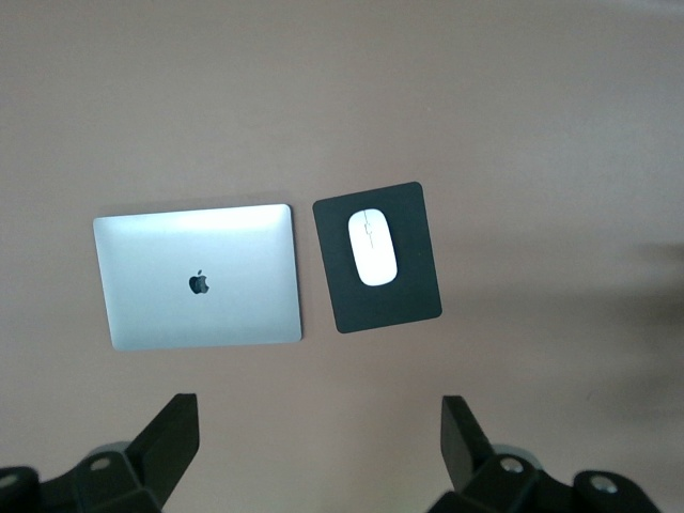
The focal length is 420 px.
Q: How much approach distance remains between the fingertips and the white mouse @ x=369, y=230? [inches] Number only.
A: 17.4
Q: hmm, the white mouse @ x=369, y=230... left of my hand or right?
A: right
